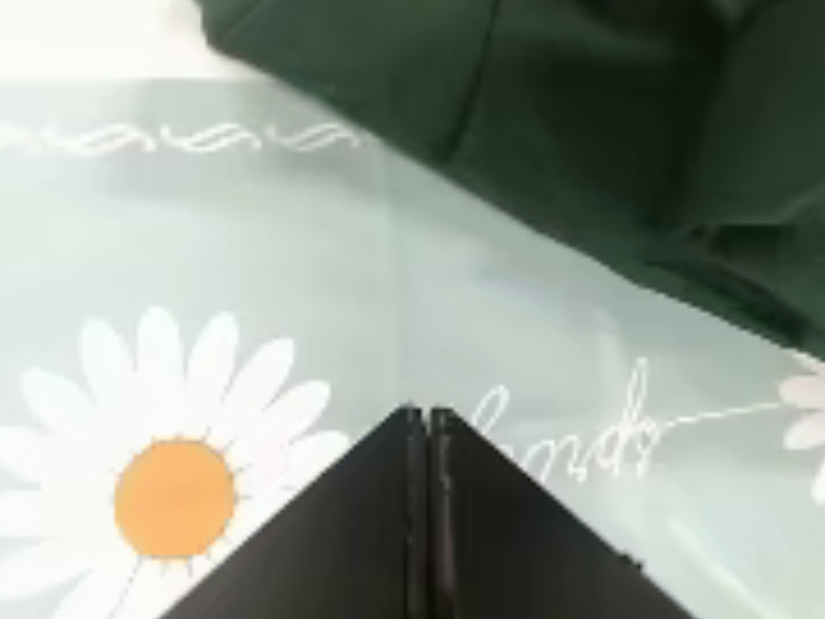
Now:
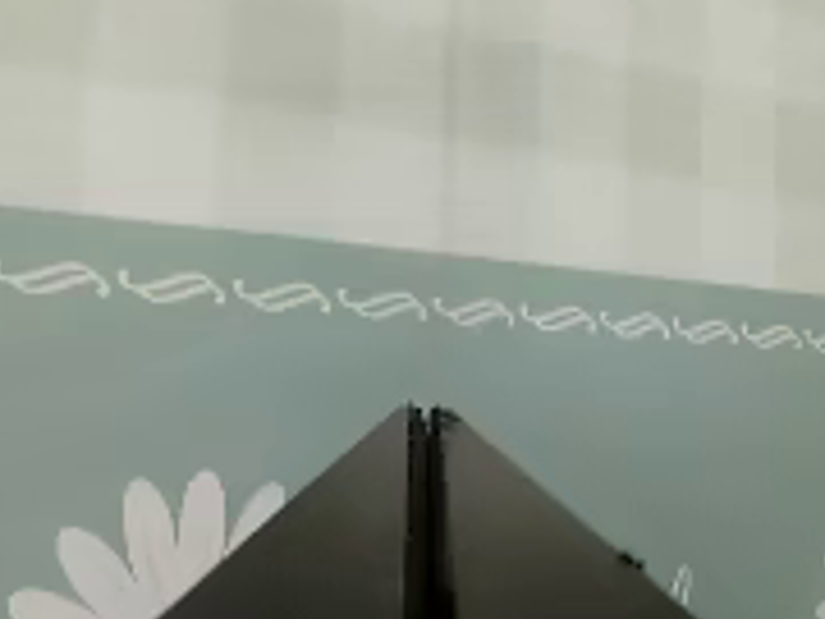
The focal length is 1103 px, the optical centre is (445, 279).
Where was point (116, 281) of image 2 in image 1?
[46, 138]
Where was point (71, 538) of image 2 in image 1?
[35, 382]
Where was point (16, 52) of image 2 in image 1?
out of view
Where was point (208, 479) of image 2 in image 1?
[161, 317]
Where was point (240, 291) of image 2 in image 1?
[170, 136]
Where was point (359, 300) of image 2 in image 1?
[291, 134]
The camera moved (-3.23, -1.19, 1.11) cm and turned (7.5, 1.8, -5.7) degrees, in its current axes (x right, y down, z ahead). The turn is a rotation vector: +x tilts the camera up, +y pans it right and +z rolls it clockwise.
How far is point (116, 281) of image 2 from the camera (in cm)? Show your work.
In image 1: (46, 138)
Lens distortion: small
With the camera's turn undone = (46, 138) rotated by (-7.5, -1.8, 5.7) degrees = (20, 242)
Parallax in x = 20 - 116 = -96 px
Pixels from centre = 20 - 445 = -425 px
Depth = (focal length * move right - pixels from centre * move ahead) / parallax = (1103 * (-3.23) - (-425) * 1.11) / (-96) = (-3562.69 - (-471.75)) / (-96) = -3090.94 / (-96) = 32.2 cm
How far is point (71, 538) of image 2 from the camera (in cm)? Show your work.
In image 1: (35, 382)
Lens distortion: small
With the camera's turn undone = (35, 382) rotated by (-7.5, -1.8, 5.7) degrees = (-29, 488)
Parallax in x = -29 - 71 = -100 px
Pixels from centre = -29 - 445 = -474 px
Depth = (focal length * move right - pixels from centre * move ahead) / parallax = (1103 * (-3.23) - (-474) * 1.11) / (-100) = (-3562.69 - (-526.14)) / (-100) = -3036.55 / (-100) = 30.4 cm
